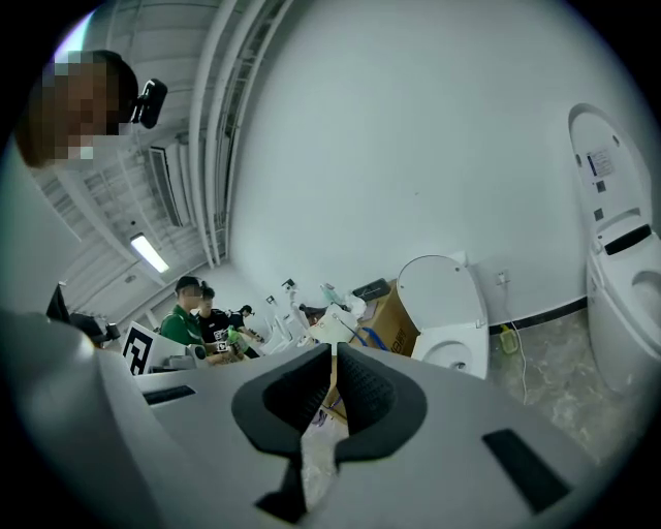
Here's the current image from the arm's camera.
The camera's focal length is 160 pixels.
Give the 3D distance separating point column 297, row 284 and the toilet seen at column 447, row 304. No need to be exact.
=> 1656 mm
Give the 3D distance separating point column 474, row 313 and point column 209, row 211. No need to be exact.
=> 2822 mm
Give the 3D distance separating point column 286, row 294 and point column 289, row 138. No need to be exact.
=> 2026 mm
Give the 3D distance separating point column 459, row 360 and point column 291, row 216. No need to be exact.
=> 1605 mm
Camera distance of the toilet seen at column 447, row 304? No need to be exact.
=> 628 mm
